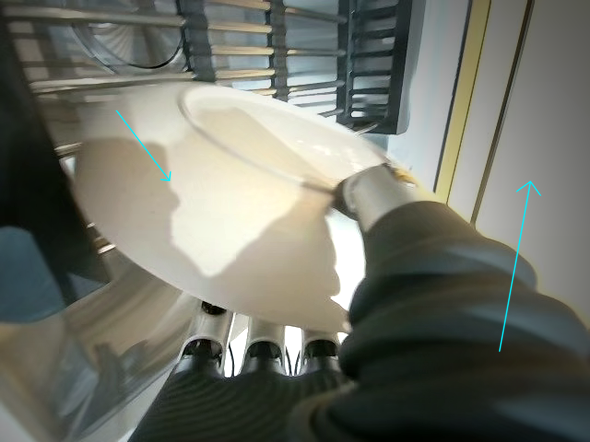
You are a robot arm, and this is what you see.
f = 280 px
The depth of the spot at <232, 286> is nine centimetres.
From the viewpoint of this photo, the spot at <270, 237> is nine centimetres away.
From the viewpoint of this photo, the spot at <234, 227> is nine centimetres away.
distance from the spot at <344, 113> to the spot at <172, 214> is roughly thirty centimetres
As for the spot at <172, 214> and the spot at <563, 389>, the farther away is the spot at <172, 214>.
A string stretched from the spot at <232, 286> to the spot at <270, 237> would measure two centimetres.
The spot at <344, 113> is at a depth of thirty-five centimetres.
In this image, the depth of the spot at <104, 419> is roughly thirteen centimetres.
